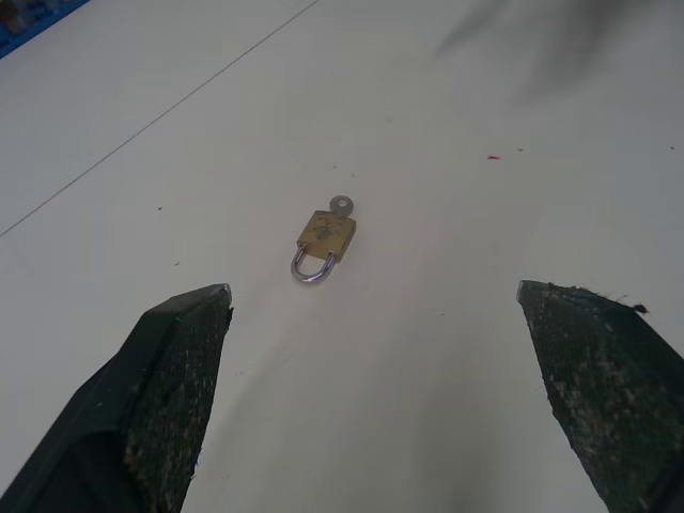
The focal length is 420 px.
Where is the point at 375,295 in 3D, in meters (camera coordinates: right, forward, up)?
(0.015, 0.196, -0.015)

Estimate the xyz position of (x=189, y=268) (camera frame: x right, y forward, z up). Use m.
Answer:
(-0.078, 0.220, -0.003)

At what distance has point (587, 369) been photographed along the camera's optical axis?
3.02 inches

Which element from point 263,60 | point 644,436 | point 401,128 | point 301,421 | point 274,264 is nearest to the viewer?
point 644,436

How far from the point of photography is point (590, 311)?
7.6cm

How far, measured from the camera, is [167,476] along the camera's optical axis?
0.219 ft

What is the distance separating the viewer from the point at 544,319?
0.09 metres

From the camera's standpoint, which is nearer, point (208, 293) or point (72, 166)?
point (208, 293)

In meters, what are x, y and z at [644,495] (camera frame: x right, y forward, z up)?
(0.045, 0.063, -0.035)

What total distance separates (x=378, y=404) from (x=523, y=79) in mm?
234

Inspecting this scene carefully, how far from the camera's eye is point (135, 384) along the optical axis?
0.202 ft

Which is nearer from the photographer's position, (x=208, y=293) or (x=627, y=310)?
(x=627, y=310)

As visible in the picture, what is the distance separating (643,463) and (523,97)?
252 mm

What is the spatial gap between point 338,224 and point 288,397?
8.7 centimetres

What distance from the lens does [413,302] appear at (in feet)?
0.62

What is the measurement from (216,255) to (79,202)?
115mm

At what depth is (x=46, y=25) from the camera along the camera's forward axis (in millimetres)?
454

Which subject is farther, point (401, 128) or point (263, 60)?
point (263, 60)

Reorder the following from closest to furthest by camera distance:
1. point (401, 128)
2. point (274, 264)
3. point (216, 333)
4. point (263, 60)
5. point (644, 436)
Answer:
point (644, 436), point (216, 333), point (274, 264), point (401, 128), point (263, 60)

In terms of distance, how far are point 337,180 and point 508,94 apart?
0.13 metres

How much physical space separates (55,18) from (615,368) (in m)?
0.60

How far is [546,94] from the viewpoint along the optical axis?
26.3 centimetres

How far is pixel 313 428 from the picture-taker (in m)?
0.16
